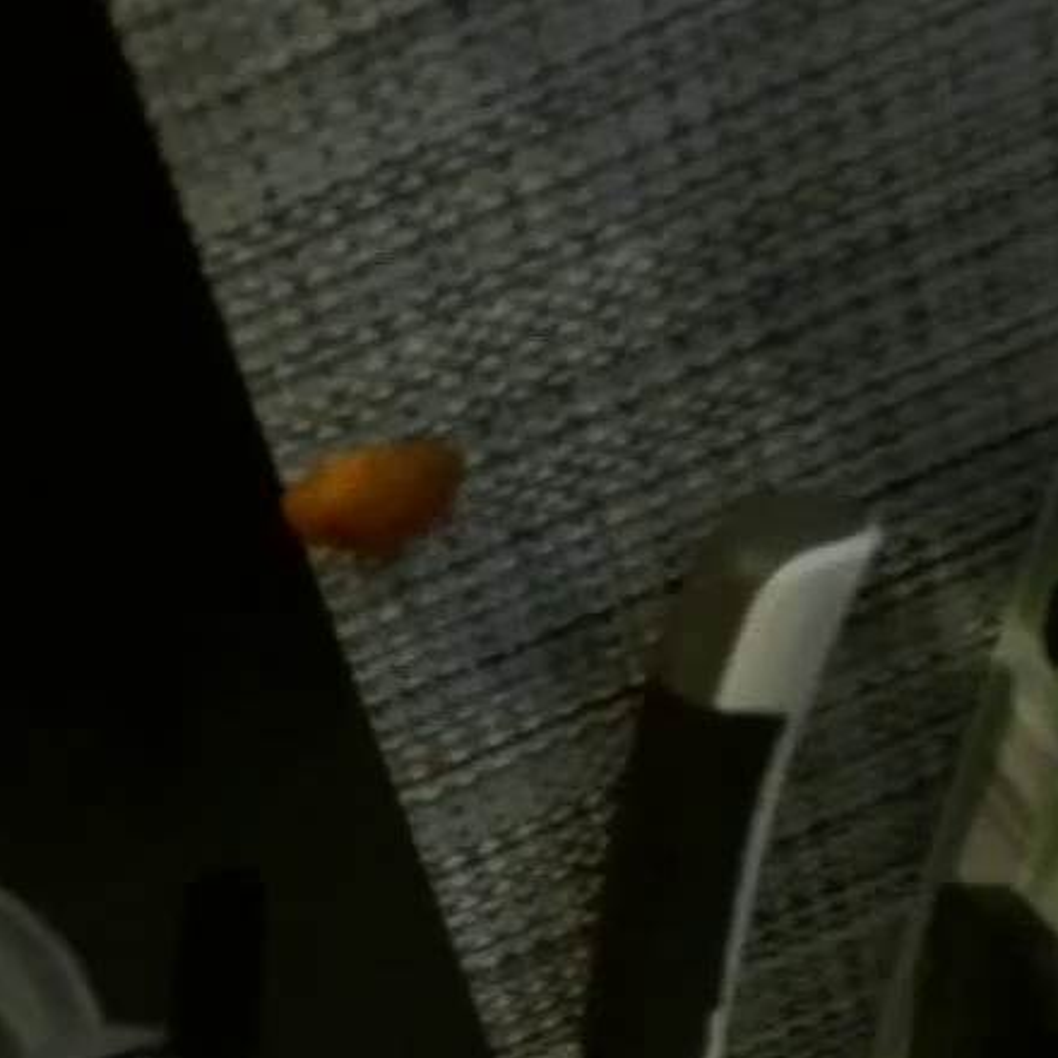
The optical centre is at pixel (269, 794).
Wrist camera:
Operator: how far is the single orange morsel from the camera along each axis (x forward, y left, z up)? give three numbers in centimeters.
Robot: (17.4, -1.0, 2.9)
